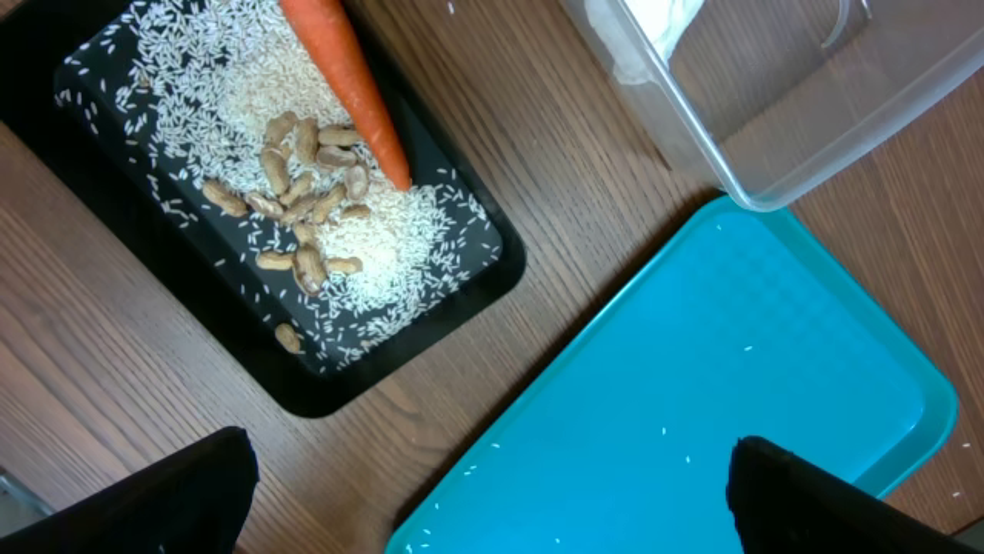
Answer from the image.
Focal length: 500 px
<question>lateral delta fingertips to the black tray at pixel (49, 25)
I need it in inches. Digits only. Positive means right.</question>
<answer>-9.6</answer>
<question>From the wrist cam's point of view, where is the carrot relative to the gripper's aim, horizontally and vertically? I need it in inches. Digits only. Positive means right and down.</question>
<answer>[-3.1, -2.0]</answer>
<question>Estimate the straight-line distance from the gripper tips to the tray itself at pixel (743, 345). I need it in inches. Digits only.</question>
<answer>13.6</answer>
<question>Given the gripper's current pointing direction, how far ahead of the fingertips is the black tray? I need it in inches. Digits only.</question>
<answer>9.3</answer>
<question>Up-down offset from the TCP line to the black tray, per the wrist camera? I need it in inches. Digits only. Positive means down.</question>
<answer>-3.0</answer>
